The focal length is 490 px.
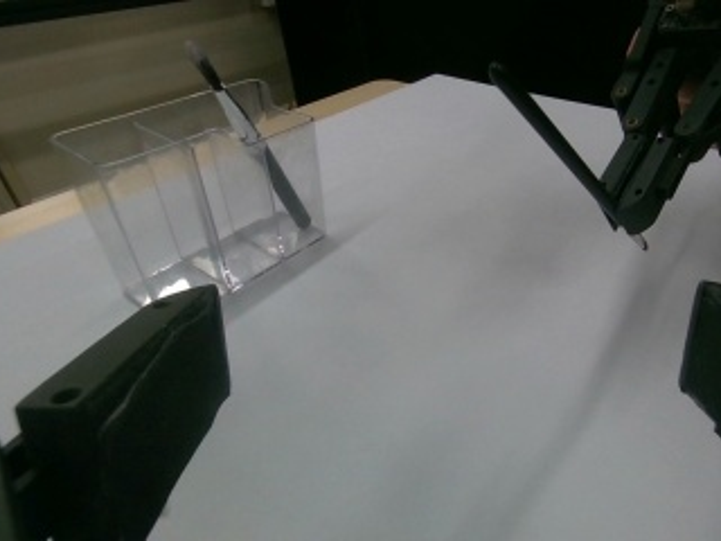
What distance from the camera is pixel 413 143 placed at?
0.483m

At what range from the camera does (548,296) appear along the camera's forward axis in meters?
0.286

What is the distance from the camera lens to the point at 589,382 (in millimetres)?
233

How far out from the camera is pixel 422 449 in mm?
211

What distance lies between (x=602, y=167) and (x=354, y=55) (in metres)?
1.204

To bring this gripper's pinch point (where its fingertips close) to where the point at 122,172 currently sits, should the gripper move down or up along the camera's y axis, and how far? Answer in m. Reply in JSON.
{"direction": "up", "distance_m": 0.052}

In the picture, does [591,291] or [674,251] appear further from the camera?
[674,251]

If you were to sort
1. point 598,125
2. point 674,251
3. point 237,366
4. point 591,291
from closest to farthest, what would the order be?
point 237,366
point 591,291
point 674,251
point 598,125

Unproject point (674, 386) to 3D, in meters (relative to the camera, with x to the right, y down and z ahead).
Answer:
(0.154, 0.057, 0.225)

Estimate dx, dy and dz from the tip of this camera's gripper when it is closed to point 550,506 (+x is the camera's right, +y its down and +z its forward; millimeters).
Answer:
(55, 85, 74)

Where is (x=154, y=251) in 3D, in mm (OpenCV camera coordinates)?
(-105, -10, 261)

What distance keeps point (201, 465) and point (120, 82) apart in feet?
4.820

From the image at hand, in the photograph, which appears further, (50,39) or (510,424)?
(50,39)

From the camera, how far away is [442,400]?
9.11 inches

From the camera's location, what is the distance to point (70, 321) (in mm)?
298

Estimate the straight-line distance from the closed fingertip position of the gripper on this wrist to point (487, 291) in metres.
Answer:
0.190

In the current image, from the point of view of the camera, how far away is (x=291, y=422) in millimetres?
229

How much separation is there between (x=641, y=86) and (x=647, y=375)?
14.3 centimetres

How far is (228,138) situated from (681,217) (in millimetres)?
321

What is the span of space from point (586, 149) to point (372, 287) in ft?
0.919

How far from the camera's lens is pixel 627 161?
215mm

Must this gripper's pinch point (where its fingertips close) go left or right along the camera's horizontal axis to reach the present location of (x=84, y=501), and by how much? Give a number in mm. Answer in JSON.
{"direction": "left", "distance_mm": 53}

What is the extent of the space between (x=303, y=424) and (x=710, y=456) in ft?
0.588

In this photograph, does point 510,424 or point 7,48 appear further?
point 7,48

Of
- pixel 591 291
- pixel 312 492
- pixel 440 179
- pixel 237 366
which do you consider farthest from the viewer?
pixel 440 179

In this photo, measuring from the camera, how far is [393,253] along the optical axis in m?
0.333

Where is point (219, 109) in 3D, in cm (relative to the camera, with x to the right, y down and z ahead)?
(-8.8, -10.2, 31.8)
